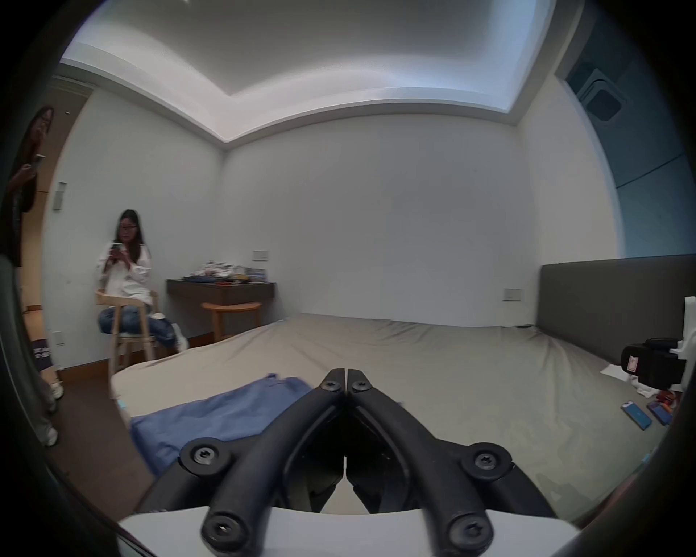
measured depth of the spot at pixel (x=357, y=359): 833 millimeters
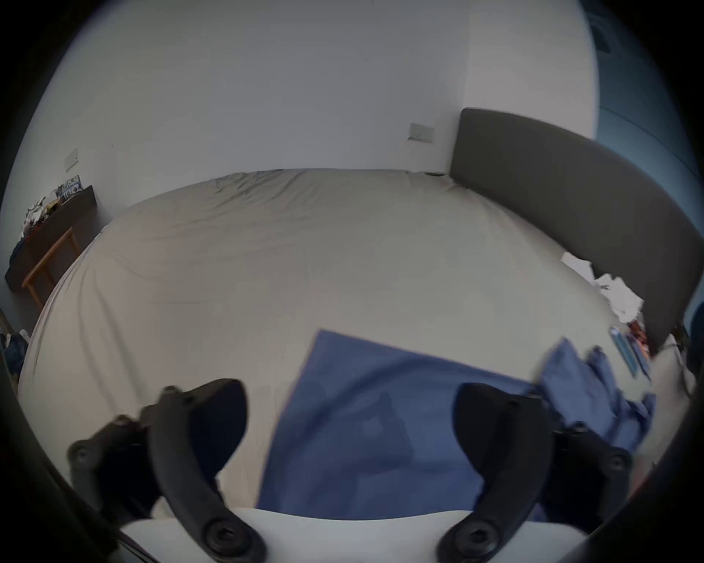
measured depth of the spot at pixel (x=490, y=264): 379 millimeters
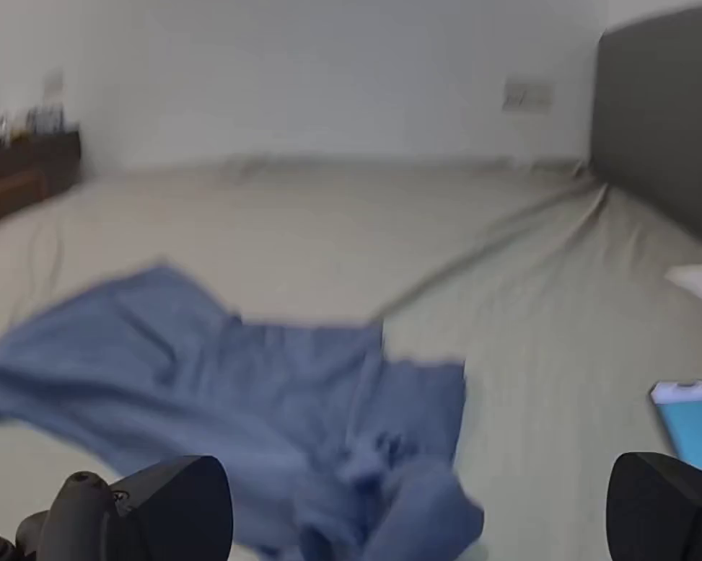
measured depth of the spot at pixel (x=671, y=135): 674 millimeters
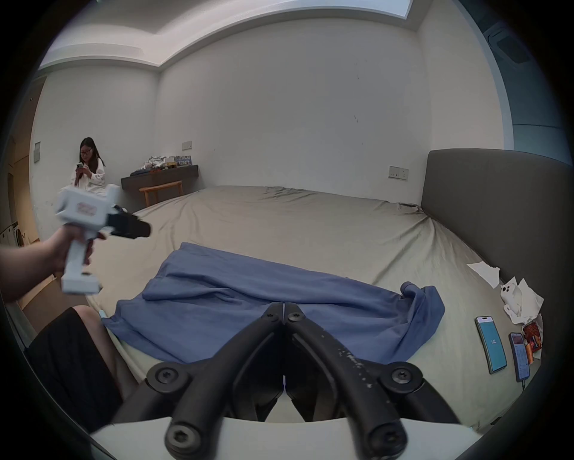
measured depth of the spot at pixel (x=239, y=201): 1035 millimeters
